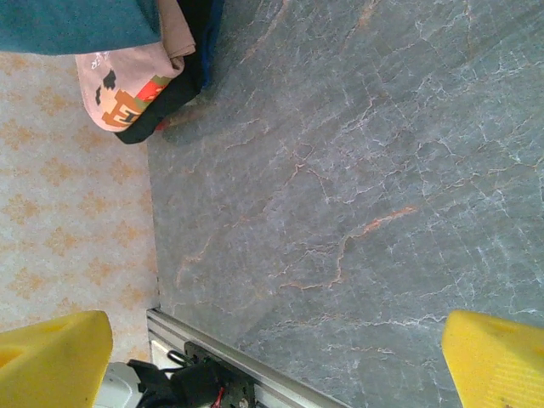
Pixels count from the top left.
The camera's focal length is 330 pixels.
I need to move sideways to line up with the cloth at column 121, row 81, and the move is 20.0 centimeters to the left.
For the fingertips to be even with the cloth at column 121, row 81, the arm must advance 38.4 centimeters.
